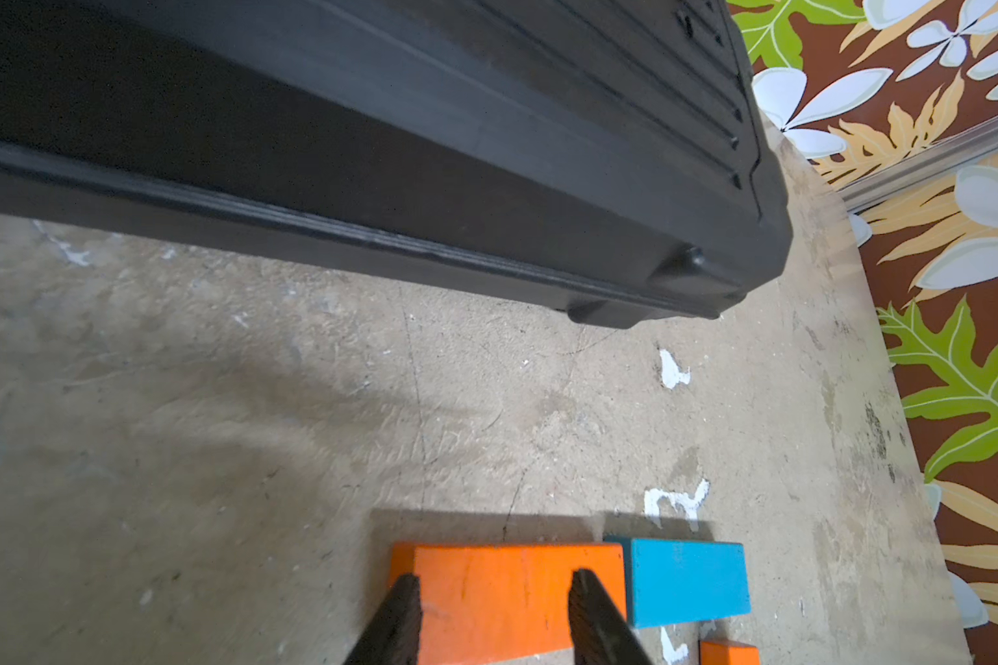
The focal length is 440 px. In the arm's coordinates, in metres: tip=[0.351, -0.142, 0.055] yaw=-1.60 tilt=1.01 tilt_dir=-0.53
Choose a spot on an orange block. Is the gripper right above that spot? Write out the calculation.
Orange block: pixel (490, 590)
Where the gripper would land: (433, 583)
Error right in the picture ≈ 0.019 m
Error up in the picture ≈ -0.003 m
Picture right, in the arm's axes = (cos(yaw), sin(yaw)) = (cos(-1.60), sin(-1.60)) = (-0.029, -1.000)
Picture up, in the arm's axes = (-sin(yaw), cos(yaw)) = (1.000, -0.029)
Move = error right × picture right + error up × picture up = 0.019 × (-0.029, -1.000) + (-0.003) × (1.000, -0.029) = (-0.004, -0.019) m
New position = tip + move = (0.351, -0.142) + (-0.004, -0.019) = (0.347, -0.161) m
Distance to move = √((-0.004)² + (-0.019)²) = 0.019 m
Lined up (within 0.02 m)? 0.019 < 0.02, so yes
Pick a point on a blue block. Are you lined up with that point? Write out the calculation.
Blue block: pixel (685, 579)
Where the gripper would land: (433, 583)
Error right in the picture ≈ 0.121 m
Error up in the picture ≈ -0.006 m
Picture right, in the arm's axes = (cos(yaw), sin(yaw)) = (cos(-1.60), sin(-1.60)) = (-0.029, -1.000)
Picture up, in the arm's axes = (-sin(yaw), cos(yaw)) = (1.000, -0.029)
Move = error right × picture right + error up × picture up = 0.121 × (-0.029, -1.000) + (-0.006) × (1.000, -0.029) = (-0.010, -0.121) m
New position = tip + move = (0.351, -0.142) + (-0.010, -0.121) = (0.341, -0.263) m
Distance to move = √((-0.010)² + (-0.121)²) = 0.121 m
Lined up (within 0.02 m)? 0.121 ≥ 0.02, so no
